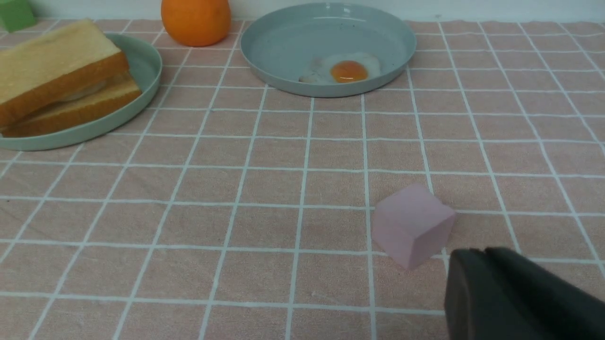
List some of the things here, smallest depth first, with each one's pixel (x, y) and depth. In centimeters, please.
- pink cube: [411, 225], 25.0 cm
- sandwich: [72, 75], 36.1 cm
- fried egg: [340, 68], 43.3 cm
- grey-green plate: [145, 62], 44.9 cm
- grey-green plate: [278, 46], 48.9 cm

